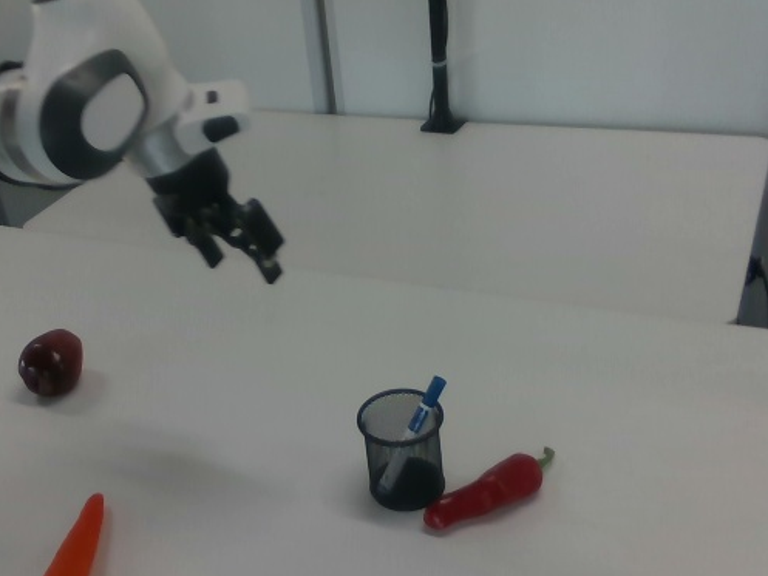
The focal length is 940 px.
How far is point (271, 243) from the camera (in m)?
0.92
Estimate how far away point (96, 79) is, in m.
0.75
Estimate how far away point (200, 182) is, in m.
0.88
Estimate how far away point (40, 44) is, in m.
0.75
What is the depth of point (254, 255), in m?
0.93
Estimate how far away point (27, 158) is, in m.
0.75
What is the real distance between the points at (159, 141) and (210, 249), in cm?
20.0
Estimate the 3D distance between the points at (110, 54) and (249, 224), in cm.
20.9
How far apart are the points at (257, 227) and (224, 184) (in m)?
0.05
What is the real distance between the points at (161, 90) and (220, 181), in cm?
11.3
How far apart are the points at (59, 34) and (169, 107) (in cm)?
11.7
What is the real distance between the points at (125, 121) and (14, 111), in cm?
8.7
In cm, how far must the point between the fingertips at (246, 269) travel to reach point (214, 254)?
4.6
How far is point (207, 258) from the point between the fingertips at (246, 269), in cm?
4.7
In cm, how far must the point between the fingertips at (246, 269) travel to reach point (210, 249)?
4.8
